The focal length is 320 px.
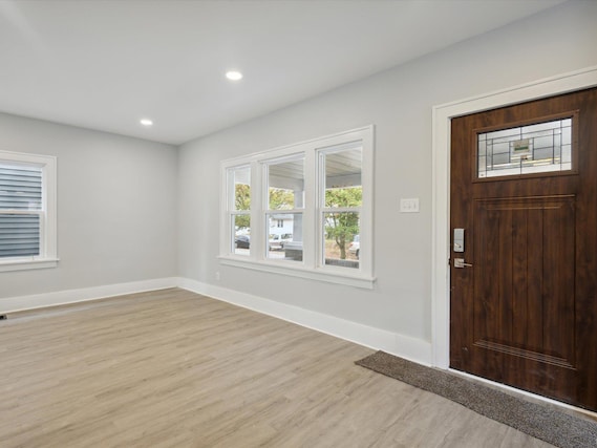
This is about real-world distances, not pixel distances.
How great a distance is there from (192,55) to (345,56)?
1394 millimetres

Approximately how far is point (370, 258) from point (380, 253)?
0.37 feet

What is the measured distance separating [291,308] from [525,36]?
3.48 meters

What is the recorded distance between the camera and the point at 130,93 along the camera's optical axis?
3670 mm

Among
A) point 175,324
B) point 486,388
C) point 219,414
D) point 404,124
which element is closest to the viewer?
point 219,414

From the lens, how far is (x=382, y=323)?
3.20 m

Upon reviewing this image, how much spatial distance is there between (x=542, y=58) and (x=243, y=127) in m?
3.56

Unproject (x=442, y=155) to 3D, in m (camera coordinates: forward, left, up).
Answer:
(2.83, -1.24, 0.59)

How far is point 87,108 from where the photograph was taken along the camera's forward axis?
13.5ft

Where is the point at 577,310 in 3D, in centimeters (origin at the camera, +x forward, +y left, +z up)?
(225, -189, -59)

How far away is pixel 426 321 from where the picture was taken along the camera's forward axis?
2906 mm

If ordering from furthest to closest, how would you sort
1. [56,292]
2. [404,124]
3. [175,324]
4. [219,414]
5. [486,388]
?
[56,292], [175,324], [404,124], [486,388], [219,414]

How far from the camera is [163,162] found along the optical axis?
596 cm

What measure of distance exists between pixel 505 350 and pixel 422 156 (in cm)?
172

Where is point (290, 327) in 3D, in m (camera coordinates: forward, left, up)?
(3.83, 0.11, -1.25)

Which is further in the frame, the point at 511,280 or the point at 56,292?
the point at 56,292

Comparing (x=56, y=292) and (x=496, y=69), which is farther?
(x=56, y=292)

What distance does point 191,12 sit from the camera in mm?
2273

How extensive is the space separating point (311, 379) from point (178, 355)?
4.30 ft

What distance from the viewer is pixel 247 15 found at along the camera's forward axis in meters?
2.34

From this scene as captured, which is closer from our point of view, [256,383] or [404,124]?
[256,383]

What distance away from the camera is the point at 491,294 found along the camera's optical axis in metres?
2.61

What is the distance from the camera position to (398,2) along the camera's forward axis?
224cm
